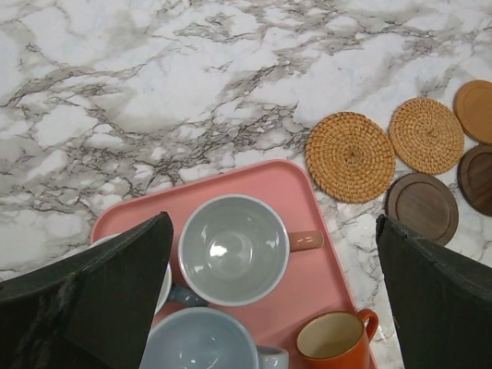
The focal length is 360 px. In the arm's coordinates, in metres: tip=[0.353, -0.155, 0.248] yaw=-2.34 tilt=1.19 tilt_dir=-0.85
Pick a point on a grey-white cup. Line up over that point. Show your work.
Grey-white cup: at (200, 352)
Where the gripper would land: (242, 262)
Error right in the picture: about -0.031 m
Error up in the picture: about -0.073 m
Picture right, in the arm's axes = (cos(yaw), sin(yaw)) = (cos(-2.34), sin(-2.34)) = (-0.696, -0.718)
Picture up, in the arm's axes = (-sin(yaw), cos(yaw)) = (0.718, -0.696)
Move = error right * picture right + error up * picture up = -0.031 * (-0.696, -0.718) + (-0.073) * (0.718, -0.696) = (-0.031, 0.073) m
Target = tip + move = (0.353, -0.155) + (-0.031, 0.073) = (0.322, -0.082) m
Length of the move = sqrt((-0.031)^2 + 0.073^2) = 0.079 m
Lined up before the move (within 0.02 m)? 0.079 >= 0.02, so no
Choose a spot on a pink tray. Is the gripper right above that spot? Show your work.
Pink tray: at (311, 289)
Where the gripper would land: (242, 262)
Error right in the picture: about 0.074 m
Error up in the picture: about -0.022 m
Picture right, in the arm's axes = (cos(yaw), sin(yaw)) = (cos(-2.34), sin(-2.34)) = (-0.696, -0.718)
Picture up, in the arm's axes = (-sin(yaw), cos(yaw)) = (0.718, -0.696)
Move = error right * picture right + error up * picture up = 0.074 * (-0.696, -0.718) + (-0.022) * (0.718, -0.696) = (-0.067, -0.038) m
Target = tip + move = (0.353, -0.155) + (-0.067, -0.038) = (0.286, -0.193) m
Length of the move = sqrt((-0.067)^2 + (-0.038)^2) = 0.077 m
Lined up (within 0.02 m)? 0.077 >= 0.02, so no
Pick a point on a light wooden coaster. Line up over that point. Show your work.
Light wooden coaster: at (348, 151)
Where the gripper would land: (242, 262)
Error right in the picture: about 0.118 m
Error up in the picture: about 0.130 m
Picture right, in the arm's axes = (cos(yaw), sin(yaw)) = (cos(-2.34), sin(-2.34)) = (-0.696, -0.718)
Picture up, in the arm's axes = (-sin(yaw), cos(yaw)) = (0.718, -0.696)
Move = error right * picture right + error up * picture up = 0.118 * (-0.696, -0.718) + 0.130 * (0.718, -0.696) = (0.011, -0.175) m
Target = tip + move = (0.353, -0.155) + (0.011, -0.175) = (0.364, -0.330) m
Length of the move = sqrt(0.011^2 + (-0.175)^2) = 0.175 m
Lined up before the move (within 0.02 m)? 0.175 >= 0.02, so no
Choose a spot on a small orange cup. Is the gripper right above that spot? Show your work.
Small orange cup: at (332, 341)
Where the gripper would land: (242, 262)
Error right in the picture: about 0.087 m
Error up in the picture: about -0.068 m
Picture right, in the arm's axes = (cos(yaw), sin(yaw)) = (cos(-2.34), sin(-2.34)) = (-0.696, -0.718)
Picture up, in the arm's axes = (-sin(yaw), cos(yaw)) = (0.718, -0.696)
Move = error right * picture right + error up * picture up = 0.087 * (-0.696, -0.718) + (-0.068) * (0.718, -0.696) = (-0.109, -0.015) m
Target = tip + move = (0.353, -0.155) + (-0.109, -0.015) = (0.244, -0.170) m
Length of the move = sqrt((-0.109)^2 + (-0.015)^2) = 0.110 m
Lined up (within 0.02 m)? 0.110 >= 0.02, so no
